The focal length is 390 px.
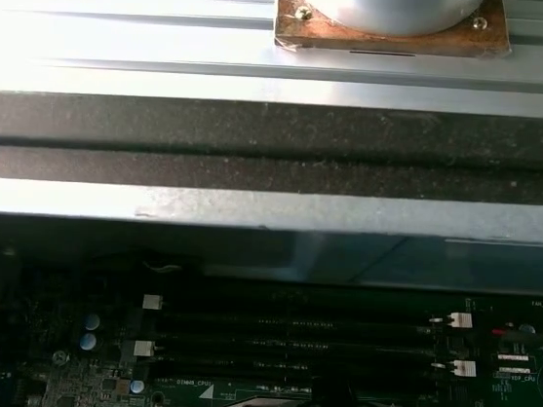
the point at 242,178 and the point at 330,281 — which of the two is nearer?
the point at 242,178

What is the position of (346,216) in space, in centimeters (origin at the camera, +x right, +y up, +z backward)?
(1.0, -0.2, -5.2)

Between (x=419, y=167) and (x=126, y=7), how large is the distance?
0.966 ft

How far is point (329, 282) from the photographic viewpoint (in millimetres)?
191

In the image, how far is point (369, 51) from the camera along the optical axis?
0.263 meters

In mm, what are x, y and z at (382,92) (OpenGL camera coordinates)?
(74, 73, -256)

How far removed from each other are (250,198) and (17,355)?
0.195 m

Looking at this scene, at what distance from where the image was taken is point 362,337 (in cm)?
18.5

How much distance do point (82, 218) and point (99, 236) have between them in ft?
0.294

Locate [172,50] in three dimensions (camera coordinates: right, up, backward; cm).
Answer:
(-6.8, 10.6, -27.0)

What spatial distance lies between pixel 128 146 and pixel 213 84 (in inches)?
8.60

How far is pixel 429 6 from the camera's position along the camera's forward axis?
0.240 m

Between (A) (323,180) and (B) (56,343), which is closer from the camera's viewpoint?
(A) (323,180)

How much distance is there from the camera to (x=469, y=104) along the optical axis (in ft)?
0.826

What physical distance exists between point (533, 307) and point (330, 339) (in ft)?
0.343

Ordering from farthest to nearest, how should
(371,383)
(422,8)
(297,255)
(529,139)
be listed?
(422,8), (371,383), (297,255), (529,139)

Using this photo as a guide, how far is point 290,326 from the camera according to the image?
18.8cm

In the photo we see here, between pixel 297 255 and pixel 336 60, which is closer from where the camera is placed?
pixel 297 255

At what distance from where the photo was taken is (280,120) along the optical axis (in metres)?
0.055

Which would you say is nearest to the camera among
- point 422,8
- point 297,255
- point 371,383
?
point 297,255

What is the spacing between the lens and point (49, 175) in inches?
2.16

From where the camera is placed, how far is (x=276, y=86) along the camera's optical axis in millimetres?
259

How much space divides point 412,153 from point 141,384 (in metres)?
0.170
